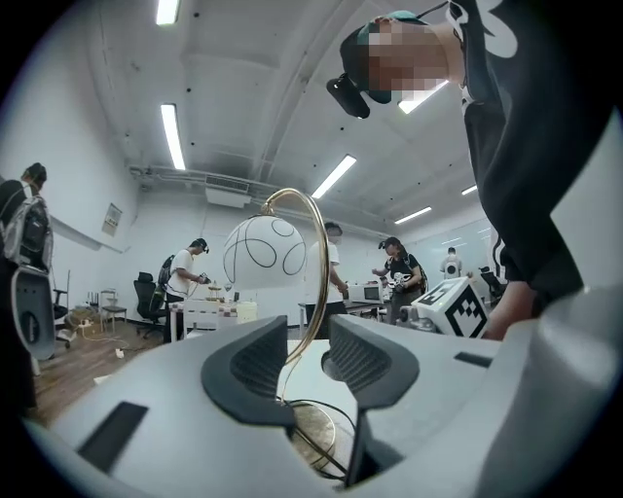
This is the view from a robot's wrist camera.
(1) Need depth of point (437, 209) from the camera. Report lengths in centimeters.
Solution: Depth: 410.6 cm.
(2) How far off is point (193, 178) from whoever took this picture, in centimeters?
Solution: The camera is 237.5 cm from point (193, 178).
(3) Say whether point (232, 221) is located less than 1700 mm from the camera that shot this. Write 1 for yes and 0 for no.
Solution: 0
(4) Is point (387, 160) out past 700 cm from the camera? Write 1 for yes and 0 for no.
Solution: 0
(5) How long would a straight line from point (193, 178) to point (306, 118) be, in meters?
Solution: That's roughly 2.450 m.
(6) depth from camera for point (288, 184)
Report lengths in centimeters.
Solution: Estimated at 359.1 cm.
